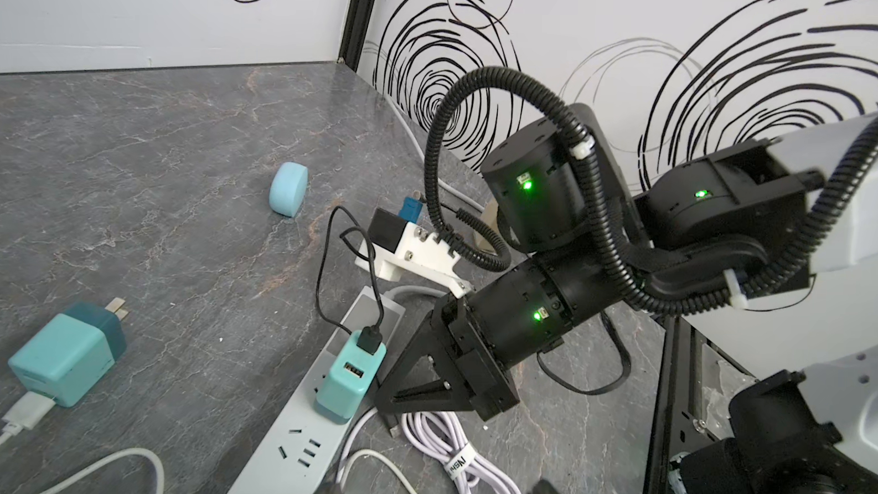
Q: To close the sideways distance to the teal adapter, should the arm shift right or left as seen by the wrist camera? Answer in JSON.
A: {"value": "left"}
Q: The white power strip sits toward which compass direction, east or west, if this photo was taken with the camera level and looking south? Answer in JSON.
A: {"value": "east"}
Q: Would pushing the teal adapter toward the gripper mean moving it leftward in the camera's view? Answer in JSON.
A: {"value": "no"}
